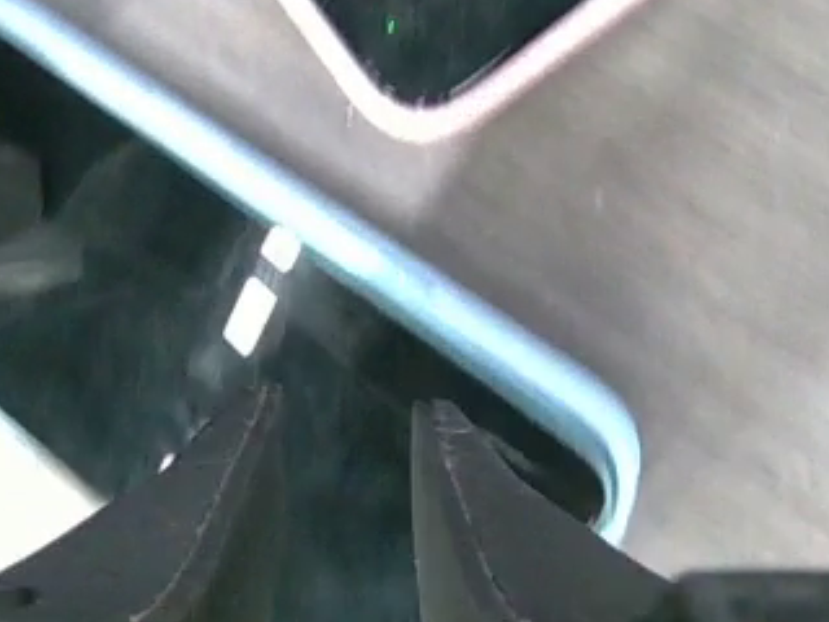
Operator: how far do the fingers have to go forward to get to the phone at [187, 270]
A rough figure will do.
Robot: About 0.04 m along the axis.
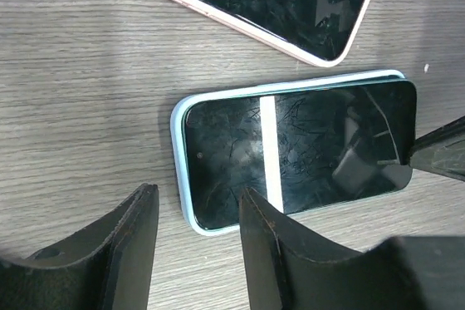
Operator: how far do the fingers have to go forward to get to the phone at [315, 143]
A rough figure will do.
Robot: About 0.04 m along the axis.
